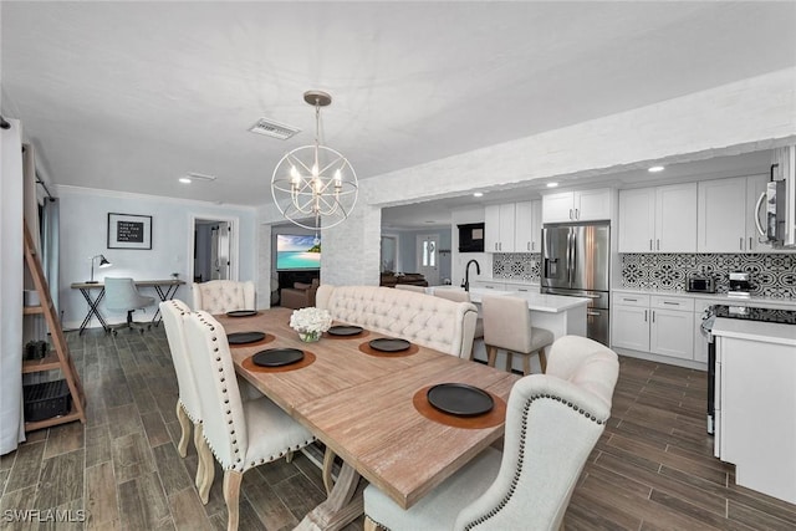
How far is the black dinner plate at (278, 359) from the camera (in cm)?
183.4
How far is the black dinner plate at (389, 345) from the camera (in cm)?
211.5
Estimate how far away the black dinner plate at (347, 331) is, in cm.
250.2
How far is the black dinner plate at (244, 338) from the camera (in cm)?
224.4
